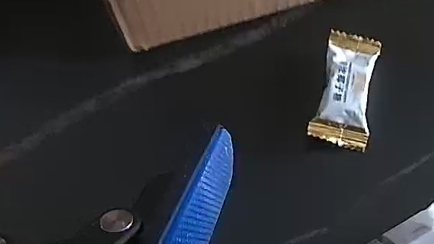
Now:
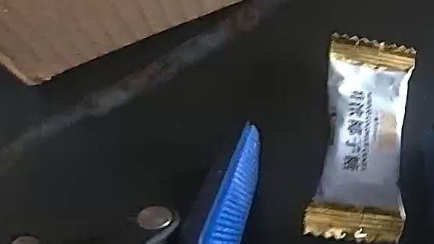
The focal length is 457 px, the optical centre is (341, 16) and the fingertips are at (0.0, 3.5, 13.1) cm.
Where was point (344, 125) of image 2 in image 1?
[334, 77]
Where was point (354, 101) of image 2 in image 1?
[341, 65]
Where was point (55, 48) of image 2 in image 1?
[159, 27]
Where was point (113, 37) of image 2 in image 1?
[196, 25]
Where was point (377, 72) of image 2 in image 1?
[356, 53]
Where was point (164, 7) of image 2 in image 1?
[231, 9]
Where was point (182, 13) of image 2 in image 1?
[240, 15]
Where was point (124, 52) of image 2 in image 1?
[200, 36]
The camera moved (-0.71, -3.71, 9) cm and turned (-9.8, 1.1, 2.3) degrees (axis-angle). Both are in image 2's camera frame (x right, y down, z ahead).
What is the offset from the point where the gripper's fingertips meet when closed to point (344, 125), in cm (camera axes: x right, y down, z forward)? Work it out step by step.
In image 1: (334, 77)
Lens distortion: small
With the camera's turn undone = (334, 77) rotated by (9.8, -1.1, -2.3) degrees = (326, -1)
Parallax in y = -1 − 125 = -126 px
Pixels from centre = -1 − 16 = -17 px
Depth = (focal length × move down − pixels from centre × move ahead) / parallax = (457 × (-3.71) − (-17) × 9) / (-126) = (-1695.47 − (-153)) / (-126) = -1542.47 / (-126) = 12.2 cm
Right of the camera = (x − centre x) × depth / focal length = (344 − 341) × 12.2 / 457 = 0.1 cm
Down from the camera = (y − centre y) × depth / focal length = (125 − 16) × 12.2 / 457 = 2.9 cm
Offset = (right, down, depth) − fingertips = (0.1, 2.9, 12.2) − (0.0, 3.5, 13.1) = (0.1, -0.6, -0.9) cm
Between the fingers? yes
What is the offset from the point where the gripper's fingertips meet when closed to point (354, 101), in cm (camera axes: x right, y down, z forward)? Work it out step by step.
In image 1: (341, 65)
Lens distortion: small
With the camera's turn undone = (341, 65) rotated by (9.8, -1.1, -2.3) degrees = (333, -13)
Parallax in y = -13 − 101 = -114 px
Pixels from centre = -13 − 16 = -29 px
Depth = (focal length × move down − pixels from centre × move ahead) / parallax = (457 × (-3.71) − (-29) × 9) / (-114) = (-1695.47 − (-261)) / (-114) = -1434.47 / (-114) = 12.6 cm
Right of the camera = (x − centre x) × depth / focal length = (354 − 341) × 12.6 / 457 = 0.4 cm
Down from the camera = (y − centre y) × depth / focal length = (101 − 16) × 12.6 / 457 = 2.3 cm
Offset = (right, down, depth) − fingertips = (0.4, 2.3, 12.6) − (0.0, 3.5, 13.1) = (0.4, -1.2, -0.5) cm
Between the fingers? maybe
